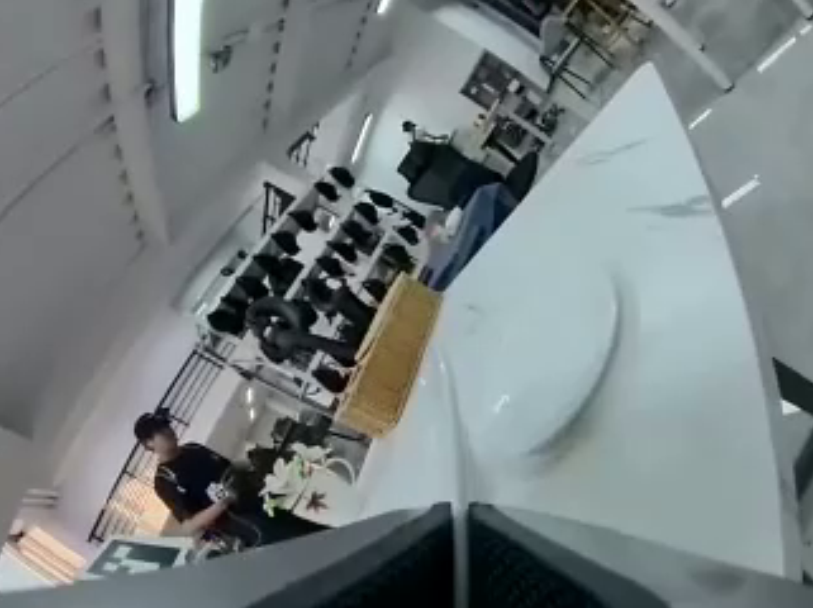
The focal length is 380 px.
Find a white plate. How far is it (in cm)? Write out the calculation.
Location: (535, 371)
Opposite edges: (485, 457), (586, 267)
Apparent span = sqrt((586 - 485)^2 + (457 - 267)^2) = 215 px
Physical span: about 17.3 cm
Distance from the camera = focal length * physical span / apparent span = 380 * 17.3 / 215 = 30.6 cm
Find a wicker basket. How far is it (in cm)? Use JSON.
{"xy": [393, 348], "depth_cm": 68.2}
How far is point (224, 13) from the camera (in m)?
2.093
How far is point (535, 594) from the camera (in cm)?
7.7
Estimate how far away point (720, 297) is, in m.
0.165
